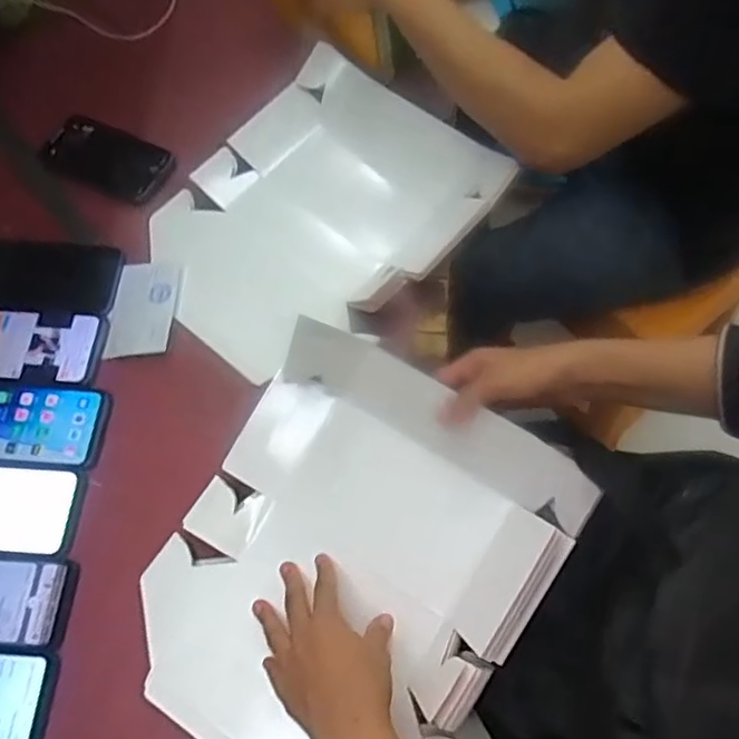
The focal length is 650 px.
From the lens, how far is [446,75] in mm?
629

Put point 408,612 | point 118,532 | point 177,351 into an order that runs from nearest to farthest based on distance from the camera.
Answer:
point 408,612 < point 118,532 < point 177,351

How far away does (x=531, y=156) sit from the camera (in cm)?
63.3

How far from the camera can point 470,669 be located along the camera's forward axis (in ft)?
1.505

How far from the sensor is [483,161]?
2.265 ft

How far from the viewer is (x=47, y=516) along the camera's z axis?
1.959ft

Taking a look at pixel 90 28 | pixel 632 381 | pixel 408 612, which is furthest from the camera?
pixel 90 28

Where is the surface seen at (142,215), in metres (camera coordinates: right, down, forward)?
(-0.244, -0.165, 0.731)

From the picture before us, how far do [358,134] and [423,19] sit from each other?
15.3 cm

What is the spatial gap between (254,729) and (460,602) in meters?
0.189

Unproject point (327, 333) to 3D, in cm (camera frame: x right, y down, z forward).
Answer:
(-3.5, -2.9, 55.7)

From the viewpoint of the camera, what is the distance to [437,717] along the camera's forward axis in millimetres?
451

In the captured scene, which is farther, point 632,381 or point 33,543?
point 33,543

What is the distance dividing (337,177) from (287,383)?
283mm

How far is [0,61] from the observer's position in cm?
90.8

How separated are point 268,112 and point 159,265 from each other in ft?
0.709

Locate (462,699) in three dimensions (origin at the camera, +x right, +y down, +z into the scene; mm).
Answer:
(67, 238, 454)

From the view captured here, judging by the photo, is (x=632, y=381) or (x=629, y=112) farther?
(x=629, y=112)

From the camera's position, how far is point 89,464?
2.011ft

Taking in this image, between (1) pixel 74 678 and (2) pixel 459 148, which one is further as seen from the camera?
(2) pixel 459 148

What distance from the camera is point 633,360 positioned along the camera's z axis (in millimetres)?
475

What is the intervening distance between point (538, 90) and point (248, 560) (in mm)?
493

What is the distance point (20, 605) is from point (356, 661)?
310 mm
